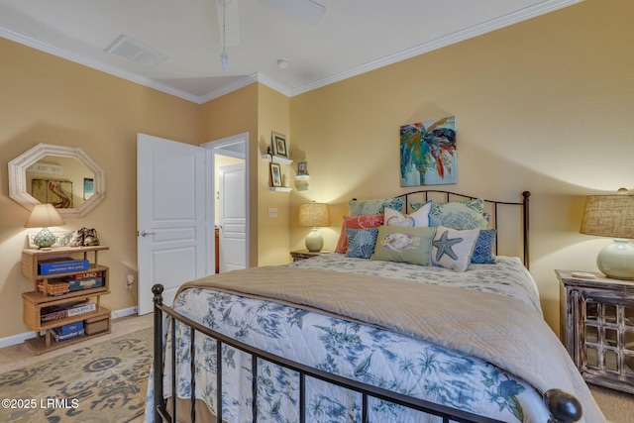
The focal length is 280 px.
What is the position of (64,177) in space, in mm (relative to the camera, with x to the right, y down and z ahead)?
(-2461, -329, 2711)

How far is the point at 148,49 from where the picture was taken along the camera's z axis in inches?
107

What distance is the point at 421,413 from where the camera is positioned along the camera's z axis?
0.76 meters

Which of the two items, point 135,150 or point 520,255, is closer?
point 520,255

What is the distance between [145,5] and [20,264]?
97.8 inches

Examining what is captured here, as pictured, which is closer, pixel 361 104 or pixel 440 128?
pixel 440 128

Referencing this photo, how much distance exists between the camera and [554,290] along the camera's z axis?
2.16 m

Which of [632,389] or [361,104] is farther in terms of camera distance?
[361,104]

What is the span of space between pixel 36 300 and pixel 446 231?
3.28 meters

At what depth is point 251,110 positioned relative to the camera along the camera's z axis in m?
3.33

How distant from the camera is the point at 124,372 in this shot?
197 centimetres

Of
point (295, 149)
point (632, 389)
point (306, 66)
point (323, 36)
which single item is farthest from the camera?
point (295, 149)

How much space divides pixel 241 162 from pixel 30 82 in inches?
111

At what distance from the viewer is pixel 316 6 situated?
1763 millimetres

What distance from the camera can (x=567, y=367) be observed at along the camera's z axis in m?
0.82

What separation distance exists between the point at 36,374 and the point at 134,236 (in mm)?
1577

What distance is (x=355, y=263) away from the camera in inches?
80.5

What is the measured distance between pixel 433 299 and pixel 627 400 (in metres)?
1.71

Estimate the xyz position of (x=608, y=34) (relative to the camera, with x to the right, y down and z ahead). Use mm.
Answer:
(2107, -1281, 2006)

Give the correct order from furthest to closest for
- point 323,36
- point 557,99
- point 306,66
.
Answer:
point 306,66, point 323,36, point 557,99

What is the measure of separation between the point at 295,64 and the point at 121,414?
3.25m

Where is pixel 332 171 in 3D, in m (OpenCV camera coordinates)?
(0.18, -0.48, 3.33)

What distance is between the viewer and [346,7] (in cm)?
220
